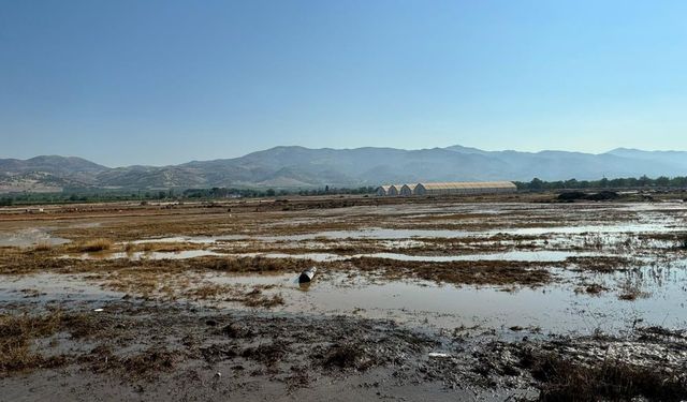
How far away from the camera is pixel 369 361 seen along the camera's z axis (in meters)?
9.14

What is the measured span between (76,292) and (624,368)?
17579mm

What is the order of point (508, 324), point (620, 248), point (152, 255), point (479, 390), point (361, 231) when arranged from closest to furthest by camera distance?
point (479, 390) < point (508, 324) < point (620, 248) < point (152, 255) < point (361, 231)

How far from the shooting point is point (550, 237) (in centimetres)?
2961

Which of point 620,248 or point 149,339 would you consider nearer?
point 149,339

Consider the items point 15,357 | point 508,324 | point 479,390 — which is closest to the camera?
point 479,390

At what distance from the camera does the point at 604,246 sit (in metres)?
24.5

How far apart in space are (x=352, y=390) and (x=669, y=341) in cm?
680

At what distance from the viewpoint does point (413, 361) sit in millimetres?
9141

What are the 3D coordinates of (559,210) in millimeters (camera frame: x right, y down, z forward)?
(26204, 1170, 56469)

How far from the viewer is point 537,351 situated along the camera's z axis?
9.26 metres

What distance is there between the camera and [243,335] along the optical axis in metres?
11.0

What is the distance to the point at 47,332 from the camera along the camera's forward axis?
38.5 feet

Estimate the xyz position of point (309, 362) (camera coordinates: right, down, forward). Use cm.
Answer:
(-67, 323, 930)

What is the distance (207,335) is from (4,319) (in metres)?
6.23

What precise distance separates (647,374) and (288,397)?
5.86 m

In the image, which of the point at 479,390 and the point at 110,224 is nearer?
the point at 479,390

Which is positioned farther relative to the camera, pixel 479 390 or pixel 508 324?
pixel 508 324

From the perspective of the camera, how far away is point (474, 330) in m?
11.1

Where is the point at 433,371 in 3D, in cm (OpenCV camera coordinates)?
(166, 316, 863)

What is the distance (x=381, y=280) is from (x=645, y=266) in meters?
10.5

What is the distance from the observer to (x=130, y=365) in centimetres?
934

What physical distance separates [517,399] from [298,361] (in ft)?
13.7
